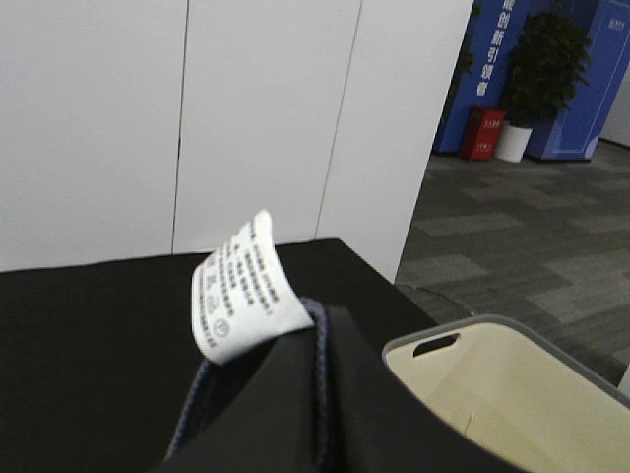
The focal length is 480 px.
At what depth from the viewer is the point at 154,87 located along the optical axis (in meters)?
0.963

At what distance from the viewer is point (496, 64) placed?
5.240 metres

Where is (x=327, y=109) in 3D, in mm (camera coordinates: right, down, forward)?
(35, -259, 1194)

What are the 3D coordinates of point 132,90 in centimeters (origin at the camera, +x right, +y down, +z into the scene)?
(-34.9, -24.2, 94.6)

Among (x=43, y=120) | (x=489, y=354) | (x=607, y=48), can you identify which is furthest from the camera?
(x=607, y=48)

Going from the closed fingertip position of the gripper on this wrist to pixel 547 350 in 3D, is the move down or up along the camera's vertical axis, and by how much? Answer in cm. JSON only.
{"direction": "down", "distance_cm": 14.8}

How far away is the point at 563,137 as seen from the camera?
582.3 cm

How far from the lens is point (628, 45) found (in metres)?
5.601

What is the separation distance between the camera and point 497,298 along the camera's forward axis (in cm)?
273.6

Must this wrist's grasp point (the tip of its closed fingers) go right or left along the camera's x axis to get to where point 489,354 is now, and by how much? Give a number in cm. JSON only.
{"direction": "right", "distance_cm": 25.5}

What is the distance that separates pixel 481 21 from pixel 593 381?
4967 millimetres

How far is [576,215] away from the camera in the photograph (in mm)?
4308

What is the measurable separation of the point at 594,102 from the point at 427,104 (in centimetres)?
544.0

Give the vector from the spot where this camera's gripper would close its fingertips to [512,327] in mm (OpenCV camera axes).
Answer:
(281, 126, 569)

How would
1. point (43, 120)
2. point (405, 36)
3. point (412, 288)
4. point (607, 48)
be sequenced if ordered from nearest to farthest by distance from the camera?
point (43, 120) < point (405, 36) < point (412, 288) < point (607, 48)

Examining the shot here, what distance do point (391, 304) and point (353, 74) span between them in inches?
21.98

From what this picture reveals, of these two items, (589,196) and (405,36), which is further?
(589,196)

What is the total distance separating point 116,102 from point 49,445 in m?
0.602

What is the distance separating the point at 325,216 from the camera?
1.330m

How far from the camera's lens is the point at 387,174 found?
1398 mm

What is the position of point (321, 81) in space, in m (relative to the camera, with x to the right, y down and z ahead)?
(0.020, -0.317, 1.153)

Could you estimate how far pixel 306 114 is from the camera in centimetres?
117.1

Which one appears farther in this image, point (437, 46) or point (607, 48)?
point (607, 48)

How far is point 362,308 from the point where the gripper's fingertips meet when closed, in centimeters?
93.1

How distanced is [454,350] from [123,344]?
53.2 centimetres

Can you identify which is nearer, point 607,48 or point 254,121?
point 254,121

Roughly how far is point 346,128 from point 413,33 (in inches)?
11.37
